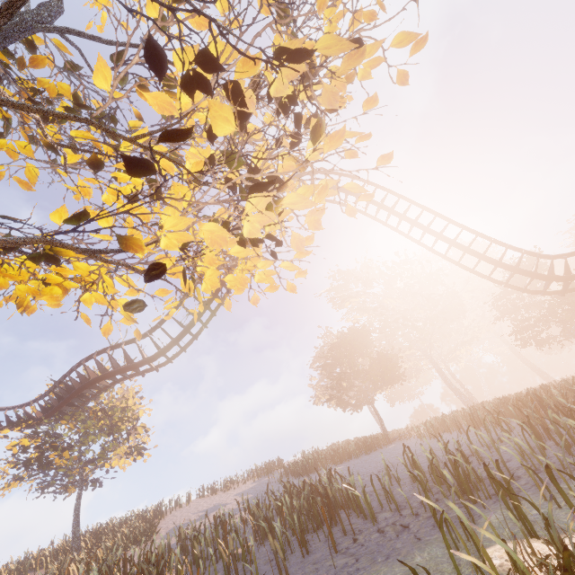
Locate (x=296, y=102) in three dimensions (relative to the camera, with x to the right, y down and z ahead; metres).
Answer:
(0.13, -2.81, 4.38)

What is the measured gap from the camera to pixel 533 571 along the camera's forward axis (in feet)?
12.5

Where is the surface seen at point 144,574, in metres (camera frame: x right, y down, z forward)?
(-3.99, 7.99, 8.00)

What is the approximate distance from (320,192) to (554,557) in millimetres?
6221

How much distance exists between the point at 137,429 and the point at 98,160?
68.0 feet

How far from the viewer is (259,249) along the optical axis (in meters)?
5.76

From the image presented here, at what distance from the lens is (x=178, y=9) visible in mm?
2951

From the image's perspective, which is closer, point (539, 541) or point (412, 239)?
point (539, 541)

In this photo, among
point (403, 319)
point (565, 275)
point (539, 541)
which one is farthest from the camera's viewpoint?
point (403, 319)

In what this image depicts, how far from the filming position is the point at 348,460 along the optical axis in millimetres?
23391

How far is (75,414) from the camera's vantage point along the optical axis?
65.8 feet

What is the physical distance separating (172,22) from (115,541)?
23.0 m

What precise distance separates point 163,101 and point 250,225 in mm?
2221

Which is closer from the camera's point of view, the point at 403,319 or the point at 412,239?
the point at 412,239

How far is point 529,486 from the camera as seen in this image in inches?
241

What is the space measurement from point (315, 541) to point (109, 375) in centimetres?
1288

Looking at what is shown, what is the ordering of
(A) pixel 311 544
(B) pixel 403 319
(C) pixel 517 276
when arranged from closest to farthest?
(A) pixel 311 544
(C) pixel 517 276
(B) pixel 403 319

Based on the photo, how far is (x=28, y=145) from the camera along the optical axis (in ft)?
21.5

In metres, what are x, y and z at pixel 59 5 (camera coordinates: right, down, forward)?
(-3.74, -4.62, 4.71)

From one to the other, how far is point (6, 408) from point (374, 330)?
35.4 metres

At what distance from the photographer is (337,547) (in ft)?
22.4

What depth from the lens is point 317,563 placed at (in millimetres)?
6410

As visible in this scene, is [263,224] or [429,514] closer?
[263,224]
